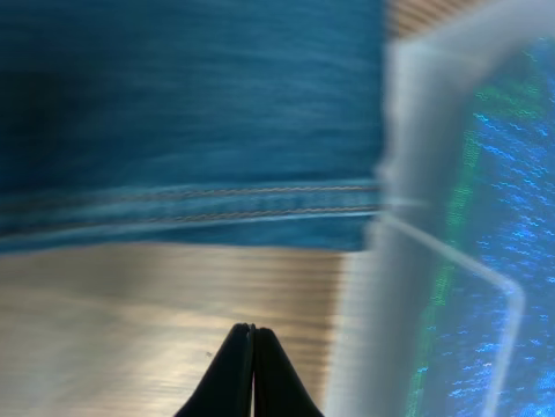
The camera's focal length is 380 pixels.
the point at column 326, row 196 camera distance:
12.2 cm
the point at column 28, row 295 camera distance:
14.7 cm
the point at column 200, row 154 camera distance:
10.4 cm
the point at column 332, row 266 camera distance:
19.6 cm
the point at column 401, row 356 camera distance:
22.6 cm
